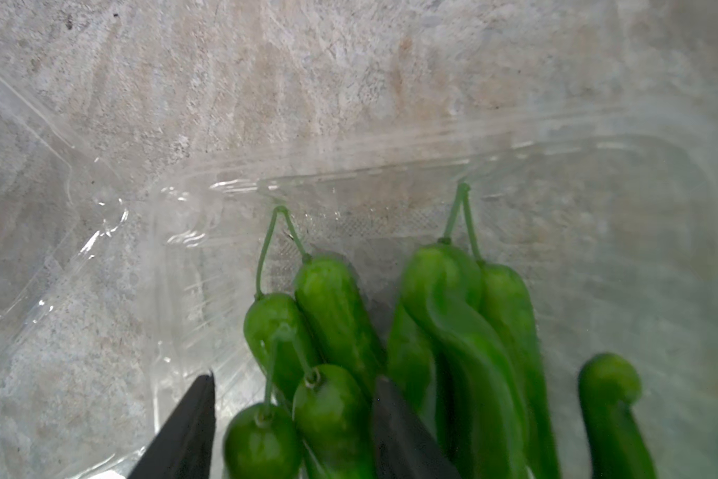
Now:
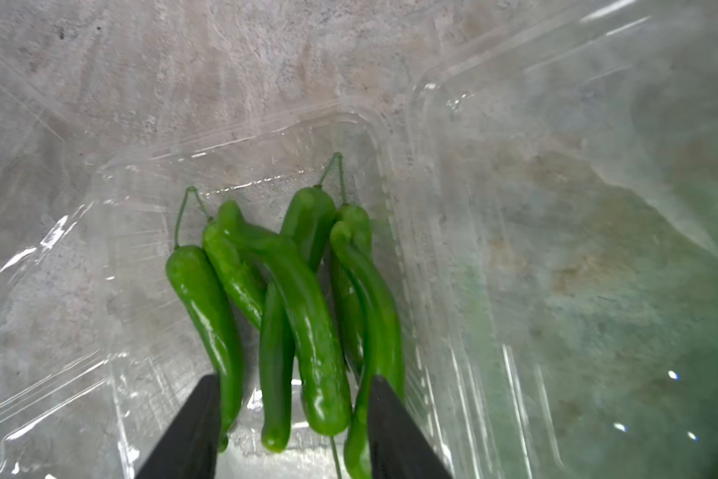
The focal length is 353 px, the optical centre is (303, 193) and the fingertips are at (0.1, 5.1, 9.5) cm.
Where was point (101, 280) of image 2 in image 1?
[117, 348]
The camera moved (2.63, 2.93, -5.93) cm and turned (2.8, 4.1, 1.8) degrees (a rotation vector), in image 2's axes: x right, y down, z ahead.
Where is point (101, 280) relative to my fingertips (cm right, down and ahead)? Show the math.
Match in image 1: (117, 348)
Lens distortion: small
With the camera's turn undone = (117, 348) rotated by (-2.8, -4.1, -1.8) degrees = (84, 383)
Shift in y = 383 − 280 = 103 px
Pixels from centre = 383 − 193 = 190 px
Depth = (focal length × move down − pixels from centre × move ahead) / shift = (353 × 2.93 − 190 × (-5.93)) / 103 = (1034.29 − (-1126.7)) / 103 = 2160.99 / 103 = 21.0 cm
Right of the camera ≈ -11.9 cm
Down from the camera ≈ 4.8 cm
Offset = (right, down, depth) − fingertips = (-11.9, 4.8, 21.0) − (0.1, 5.1, 9.5) = (-12.0, -0.3, 11.5) cm
Between the fingers? no
